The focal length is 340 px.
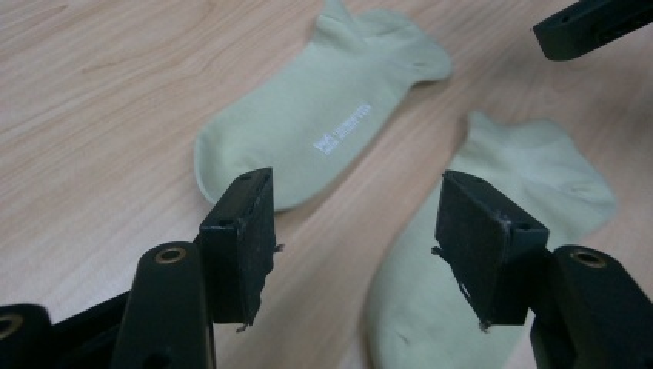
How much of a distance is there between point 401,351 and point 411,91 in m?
0.158

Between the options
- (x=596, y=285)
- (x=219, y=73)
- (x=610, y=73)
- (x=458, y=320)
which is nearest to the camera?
(x=596, y=285)

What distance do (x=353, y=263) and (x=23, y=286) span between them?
151mm

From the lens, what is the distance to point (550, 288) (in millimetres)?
69

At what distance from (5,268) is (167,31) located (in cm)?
16.4

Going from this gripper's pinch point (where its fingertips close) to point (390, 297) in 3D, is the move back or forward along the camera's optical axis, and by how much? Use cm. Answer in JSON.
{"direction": "forward", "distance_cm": 4.4}

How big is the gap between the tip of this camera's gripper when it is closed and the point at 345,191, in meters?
0.073

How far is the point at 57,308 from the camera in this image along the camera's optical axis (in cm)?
14.7

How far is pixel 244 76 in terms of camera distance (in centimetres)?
21.4

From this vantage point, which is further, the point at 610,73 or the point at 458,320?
the point at 610,73

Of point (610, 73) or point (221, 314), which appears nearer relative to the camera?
point (221, 314)

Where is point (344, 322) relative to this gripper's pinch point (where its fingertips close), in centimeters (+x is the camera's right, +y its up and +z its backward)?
(-0.1, -5.7, -4.3)

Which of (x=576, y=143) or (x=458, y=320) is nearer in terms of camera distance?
(x=458, y=320)

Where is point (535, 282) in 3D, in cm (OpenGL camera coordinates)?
(4.6, -2.2, -7.4)

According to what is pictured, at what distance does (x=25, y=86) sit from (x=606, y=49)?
0.406 metres

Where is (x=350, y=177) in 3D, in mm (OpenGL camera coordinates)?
(13, 4, -190)

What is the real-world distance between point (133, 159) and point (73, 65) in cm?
8.2

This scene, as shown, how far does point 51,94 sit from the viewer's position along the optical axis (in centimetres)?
19.4

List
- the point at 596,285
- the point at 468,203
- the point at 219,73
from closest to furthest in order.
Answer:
the point at 596,285
the point at 468,203
the point at 219,73

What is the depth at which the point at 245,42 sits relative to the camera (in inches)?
8.95

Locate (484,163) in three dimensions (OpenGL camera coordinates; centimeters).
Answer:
(9.6, 1.3, -20.3)

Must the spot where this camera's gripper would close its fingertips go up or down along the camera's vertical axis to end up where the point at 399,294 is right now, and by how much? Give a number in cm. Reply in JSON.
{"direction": "down", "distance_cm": 4.4}

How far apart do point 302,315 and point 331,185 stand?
0.070 m

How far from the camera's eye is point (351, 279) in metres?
0.166

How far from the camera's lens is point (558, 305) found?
0.064m

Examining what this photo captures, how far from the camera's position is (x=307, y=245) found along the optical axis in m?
0.171

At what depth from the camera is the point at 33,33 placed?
0.212 meters
